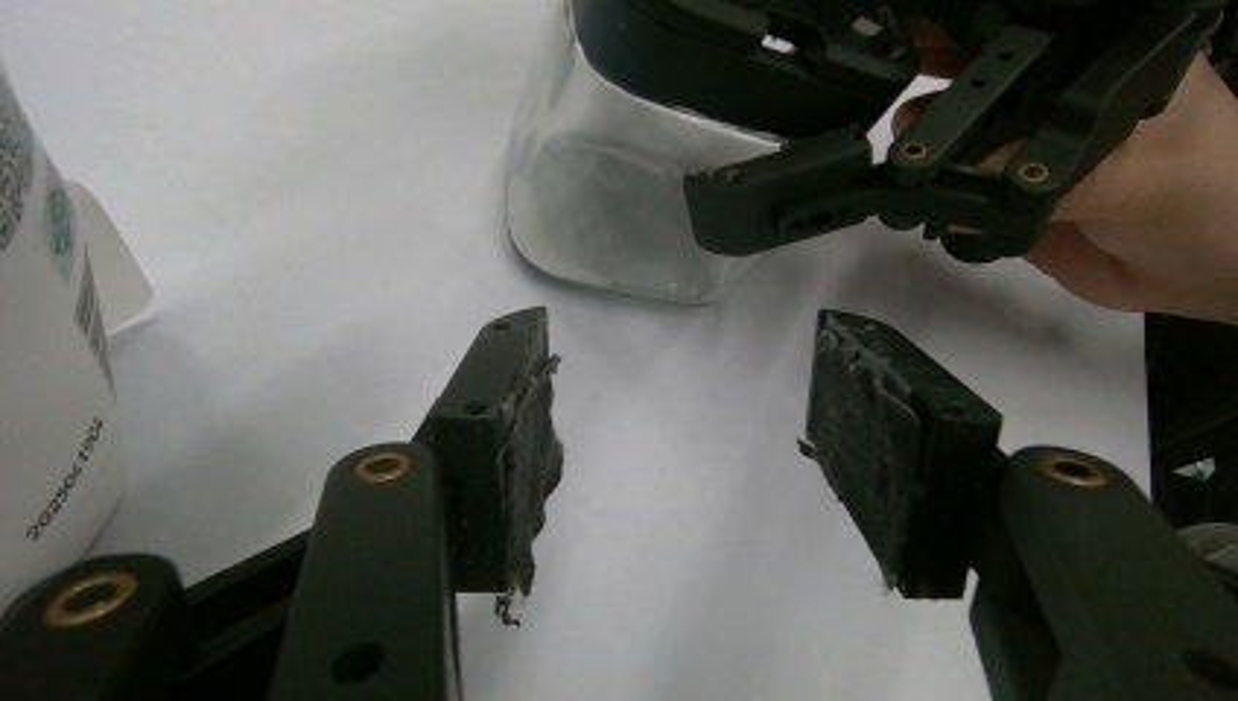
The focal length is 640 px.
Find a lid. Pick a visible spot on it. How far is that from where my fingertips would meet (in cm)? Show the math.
Where the fingertips would meet: at (675, 361), depth ≈ 11.2 cm
Lid: at (792, 68), depth ≈ 13.1 cm
Forward = object depth - fingertip depth = 13.1 - 11.2 = 1.9 cm
Right of the fingertips ≈ 2.6 cm
Down from the fingertips ≈ -6.1 cm
Total distance = √(forward² + right² + down²) = √(1.9² + 2.6² + (-6.1)²) = 6.9 cm
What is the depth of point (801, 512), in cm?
17.3
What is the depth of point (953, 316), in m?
0.24
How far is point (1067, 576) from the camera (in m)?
0.06
